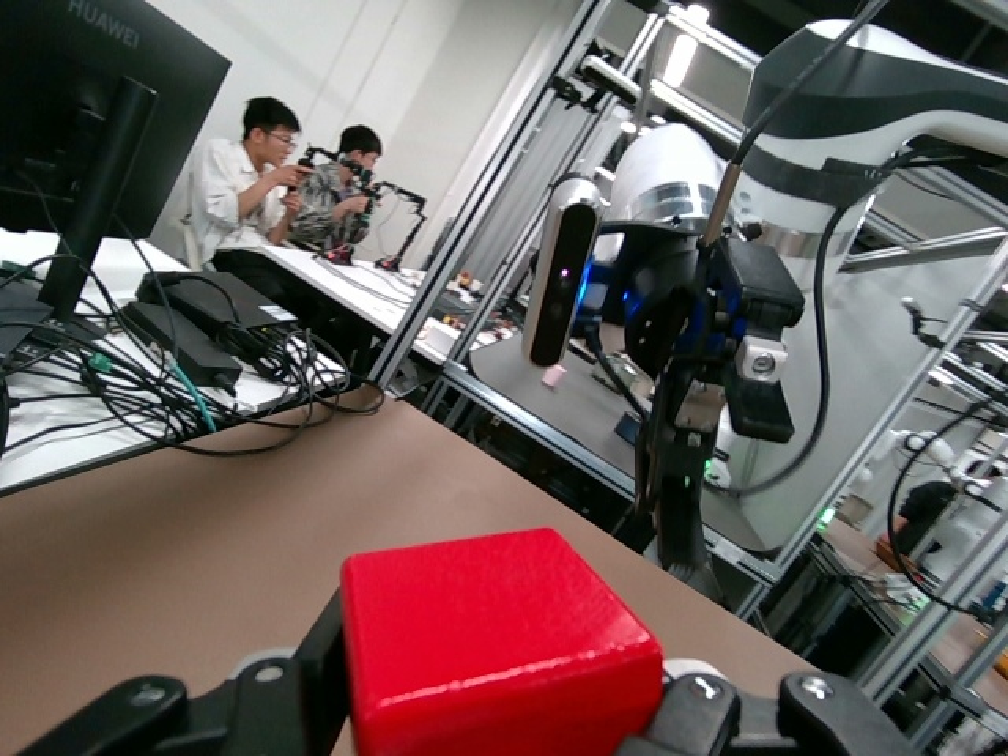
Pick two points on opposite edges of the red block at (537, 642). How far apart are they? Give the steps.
Real size ~ 5.4 cm
Edges: (347, 642), (657, 642)
Apparent size = 657 - 347 = 310 px
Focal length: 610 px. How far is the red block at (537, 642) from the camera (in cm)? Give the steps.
Depth = focal length * real size / apparent size = 610 * 5.4 / 310 = 10.6 cm
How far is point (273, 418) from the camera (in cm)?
90.0
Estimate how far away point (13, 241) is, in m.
0.924
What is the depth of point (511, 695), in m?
0.094
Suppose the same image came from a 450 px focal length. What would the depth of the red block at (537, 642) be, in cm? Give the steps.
Depth = focal length * real size / apparent size = 450 * 5.4 / 310 = 7.8 cm
